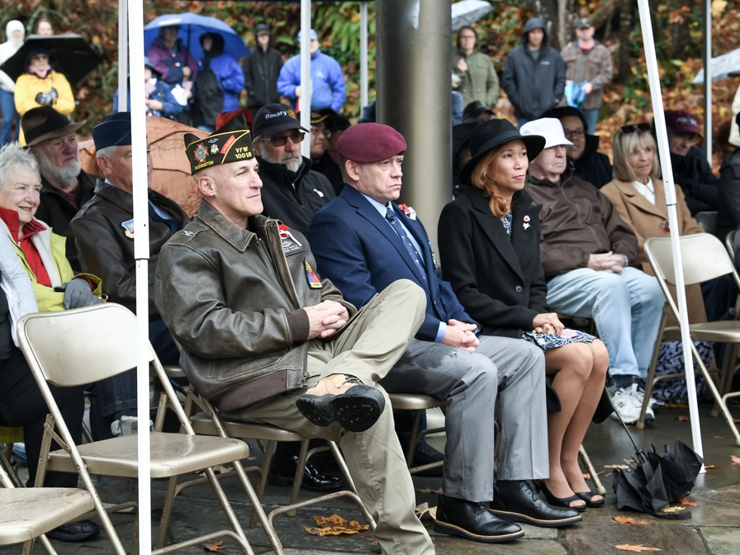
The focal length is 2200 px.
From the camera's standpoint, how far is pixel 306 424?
7.86 meters

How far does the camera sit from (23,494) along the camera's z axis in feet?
21.6

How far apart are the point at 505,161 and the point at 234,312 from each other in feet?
8.40

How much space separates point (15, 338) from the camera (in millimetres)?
8565

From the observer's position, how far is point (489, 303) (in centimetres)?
1002

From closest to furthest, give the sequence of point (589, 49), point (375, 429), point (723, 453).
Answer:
point (375, 429) < point (723, 453) < point (589, 49)

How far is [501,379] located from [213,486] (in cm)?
170

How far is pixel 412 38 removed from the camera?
11.7m

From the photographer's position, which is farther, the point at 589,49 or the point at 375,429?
the point at 589,49

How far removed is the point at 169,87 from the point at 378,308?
1486cm

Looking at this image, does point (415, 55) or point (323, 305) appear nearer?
point (323, 305)

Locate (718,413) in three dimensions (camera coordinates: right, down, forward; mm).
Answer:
(2046, 799, 12949)

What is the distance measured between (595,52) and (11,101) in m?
7.44

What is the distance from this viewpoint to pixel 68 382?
7713 mm

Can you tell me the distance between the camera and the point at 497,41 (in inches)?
1399

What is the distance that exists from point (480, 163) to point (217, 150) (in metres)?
2.25

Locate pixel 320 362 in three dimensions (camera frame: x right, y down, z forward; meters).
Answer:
(-0.19, 0.32, 8.27)

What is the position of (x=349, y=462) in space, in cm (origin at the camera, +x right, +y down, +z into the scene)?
(-7, 65, 781)

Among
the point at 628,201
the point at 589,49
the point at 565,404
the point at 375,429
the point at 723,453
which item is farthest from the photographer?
the point at 589,49

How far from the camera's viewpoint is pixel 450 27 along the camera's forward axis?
12.0m

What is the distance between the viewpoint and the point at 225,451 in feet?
24.4

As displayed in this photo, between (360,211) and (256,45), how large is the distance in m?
17.5

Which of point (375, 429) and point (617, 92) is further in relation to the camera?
point (617, 92)
